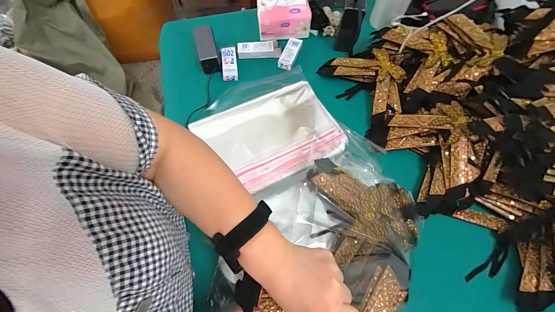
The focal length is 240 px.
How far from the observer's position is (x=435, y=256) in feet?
1.60

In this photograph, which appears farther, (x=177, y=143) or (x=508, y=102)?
(x=508, y=102)

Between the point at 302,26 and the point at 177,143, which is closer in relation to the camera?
the point at 177,143

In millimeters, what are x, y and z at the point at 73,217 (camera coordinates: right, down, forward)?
(-145, 43, 176)

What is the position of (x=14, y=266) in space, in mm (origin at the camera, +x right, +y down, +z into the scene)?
(-156, 66, 146)

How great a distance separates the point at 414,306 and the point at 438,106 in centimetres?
41.3

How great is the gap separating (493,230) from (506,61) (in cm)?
35.9

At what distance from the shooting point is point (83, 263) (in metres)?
0.17

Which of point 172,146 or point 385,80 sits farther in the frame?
point 385,80

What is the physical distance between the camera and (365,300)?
32.2cm

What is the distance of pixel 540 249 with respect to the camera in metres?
0.45

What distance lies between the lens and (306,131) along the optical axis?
57.8 centimetres

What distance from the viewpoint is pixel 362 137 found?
1.887 feet

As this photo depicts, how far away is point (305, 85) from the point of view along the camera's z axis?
63.1 cm

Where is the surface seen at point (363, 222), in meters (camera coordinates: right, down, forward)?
(0.148, 0.114, 0.417)

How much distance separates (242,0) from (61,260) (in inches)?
41.57

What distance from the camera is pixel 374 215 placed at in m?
0.41

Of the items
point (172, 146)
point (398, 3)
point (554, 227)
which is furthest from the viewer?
point (398, 3)

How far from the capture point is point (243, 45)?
0.68 metres

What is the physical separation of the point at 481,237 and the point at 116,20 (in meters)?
1.79

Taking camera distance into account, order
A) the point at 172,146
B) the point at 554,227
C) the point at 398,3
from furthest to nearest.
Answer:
the point at 398,3
the point at 554,227
the point at 172,146

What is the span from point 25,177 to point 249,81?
0.55 meters

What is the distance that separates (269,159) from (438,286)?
0.42 m
